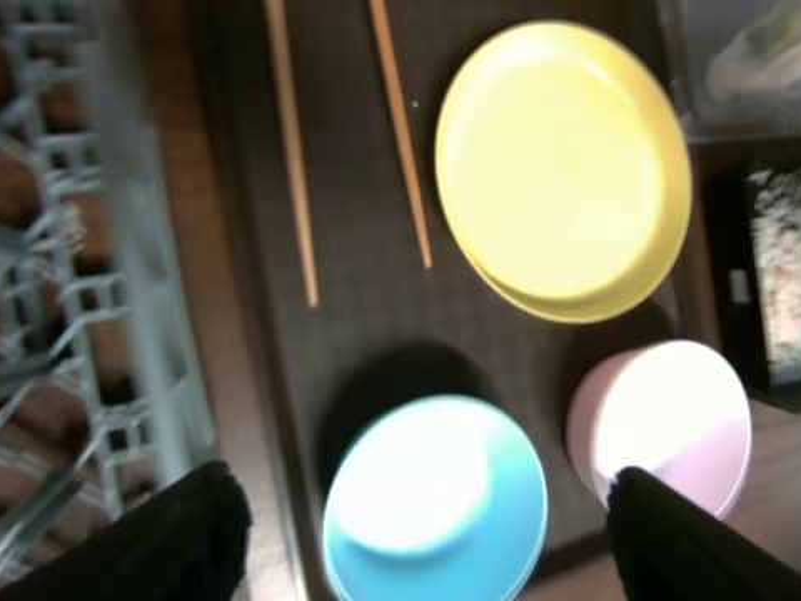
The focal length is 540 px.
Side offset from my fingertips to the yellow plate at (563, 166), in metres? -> 0.089 metres to the right
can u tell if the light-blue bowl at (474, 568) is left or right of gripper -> right
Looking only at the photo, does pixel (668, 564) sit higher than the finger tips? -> no
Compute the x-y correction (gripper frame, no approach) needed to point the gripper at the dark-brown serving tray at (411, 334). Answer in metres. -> 0.007 metres to the left / 0.084 metres down
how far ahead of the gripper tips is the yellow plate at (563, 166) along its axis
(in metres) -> 0.282 metres
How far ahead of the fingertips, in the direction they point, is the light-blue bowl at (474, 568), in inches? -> 5.3 inches
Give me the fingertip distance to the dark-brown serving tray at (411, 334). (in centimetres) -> 21.9 centimetres
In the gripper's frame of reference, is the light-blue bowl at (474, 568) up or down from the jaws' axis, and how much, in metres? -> 0.194 metres down
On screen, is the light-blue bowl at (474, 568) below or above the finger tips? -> below
